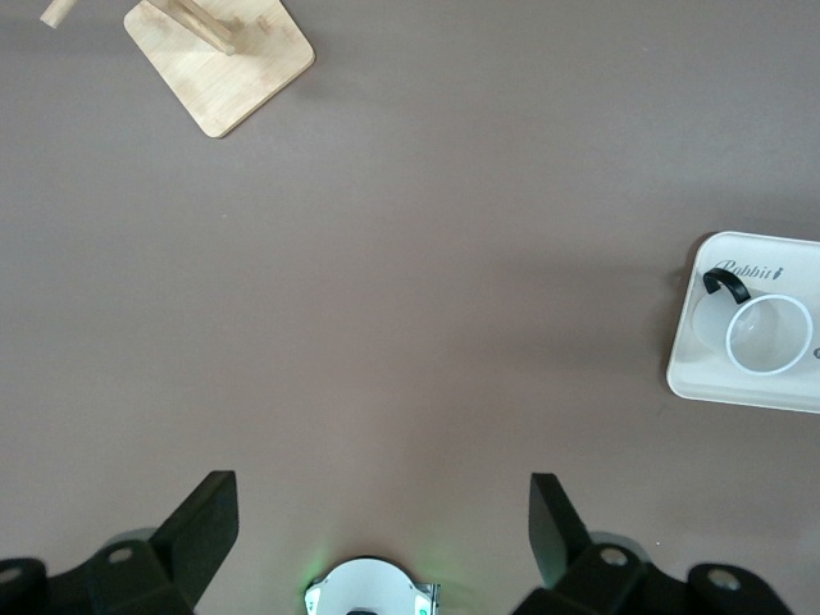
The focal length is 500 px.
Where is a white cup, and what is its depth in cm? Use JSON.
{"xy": [764, 332], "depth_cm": 60.5}
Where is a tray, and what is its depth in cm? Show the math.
Location: (782, 265)
Edges: (741, 403), (760, 236)
Apparent size = sqrt((760 - 741)^2 + (403 - 236)^2) = 168 px
Real size: about 22.0 cm
Distance = focal length * real size / apparent size = 500 * 22.0 / 168 = 65.5 cm
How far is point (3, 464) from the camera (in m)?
0.705
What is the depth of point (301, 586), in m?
0.747
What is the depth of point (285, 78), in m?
0.573
